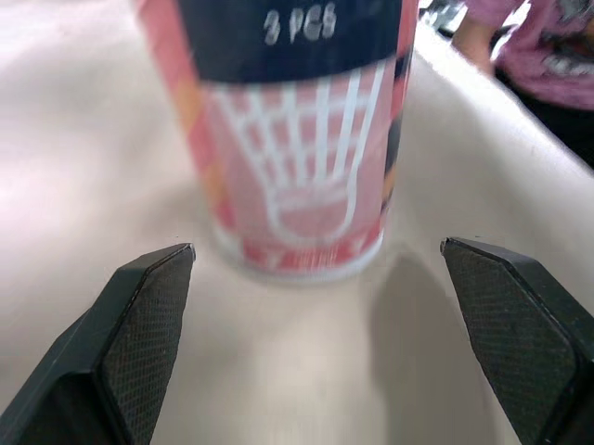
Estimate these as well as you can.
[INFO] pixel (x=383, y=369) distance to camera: 9 centimeters
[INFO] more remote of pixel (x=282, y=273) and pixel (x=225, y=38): pixel (x=282, y=273)
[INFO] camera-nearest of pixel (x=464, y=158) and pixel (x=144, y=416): pixel (x=144, y=416)
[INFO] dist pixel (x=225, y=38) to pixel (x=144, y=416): 7 centimeters
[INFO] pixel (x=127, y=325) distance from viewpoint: 6 centimeters
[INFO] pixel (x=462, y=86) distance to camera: 19 centimeters
